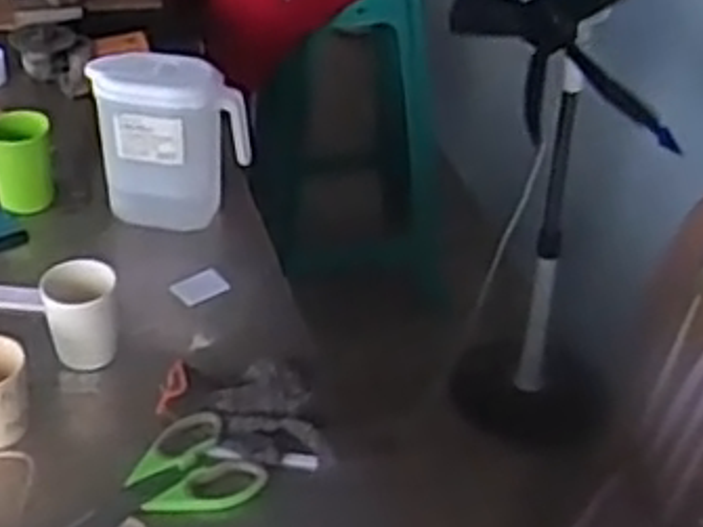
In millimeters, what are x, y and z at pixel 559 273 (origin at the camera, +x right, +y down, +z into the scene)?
(373, 19, 2155)

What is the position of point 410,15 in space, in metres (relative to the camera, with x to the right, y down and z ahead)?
(0.109, -0.467, 2.232)

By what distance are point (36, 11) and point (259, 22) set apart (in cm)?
47.2

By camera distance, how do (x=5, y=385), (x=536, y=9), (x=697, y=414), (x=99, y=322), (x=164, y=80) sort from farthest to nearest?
(x=536, y=9)
(x=697, y=414)
(x=164, y=80)
(x=99, y=322)
(x=5, y=385)

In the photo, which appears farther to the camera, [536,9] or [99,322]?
[536,9]

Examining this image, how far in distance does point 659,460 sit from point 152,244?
32.94 inches

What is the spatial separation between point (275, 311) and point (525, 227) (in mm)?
984

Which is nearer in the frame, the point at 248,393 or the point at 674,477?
the point at 248,393

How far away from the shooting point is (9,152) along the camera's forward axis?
137.1 cm

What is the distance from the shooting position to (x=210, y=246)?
1.35 metres

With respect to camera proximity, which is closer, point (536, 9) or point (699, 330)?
point (699, 330)

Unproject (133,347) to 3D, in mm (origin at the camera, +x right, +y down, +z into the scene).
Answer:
(-234, 90, 1248)

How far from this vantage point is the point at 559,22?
73.54 inches

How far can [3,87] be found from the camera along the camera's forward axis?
5.367 ft

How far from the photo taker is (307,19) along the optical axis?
2172 mm

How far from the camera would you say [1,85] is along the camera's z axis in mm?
1635

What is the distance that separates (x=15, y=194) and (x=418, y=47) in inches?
42.46

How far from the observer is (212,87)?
4.412 feet

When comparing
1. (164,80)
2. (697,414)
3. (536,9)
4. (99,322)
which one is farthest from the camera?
(536,9)

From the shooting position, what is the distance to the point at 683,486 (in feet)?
5.47

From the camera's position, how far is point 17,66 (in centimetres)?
166.0

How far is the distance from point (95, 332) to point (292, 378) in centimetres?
20.1

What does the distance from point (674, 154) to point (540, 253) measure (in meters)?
0.39
